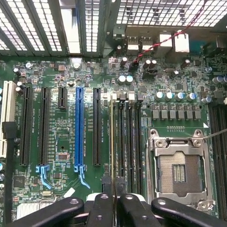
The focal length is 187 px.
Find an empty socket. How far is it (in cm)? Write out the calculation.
Location: (177, 172)
Endpoints: (157, 170), (210, 168)
Apparent span = sqrt((210 - 157)^2 + (170 - 168)^2) = 53 px
Physical span: about 6.5 cm
Depth = focal length * physical span / apparent span = 187 * 6.5 / 53 = 22.9 cm
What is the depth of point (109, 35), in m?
0.221
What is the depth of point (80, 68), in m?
0.232
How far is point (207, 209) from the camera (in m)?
0.207
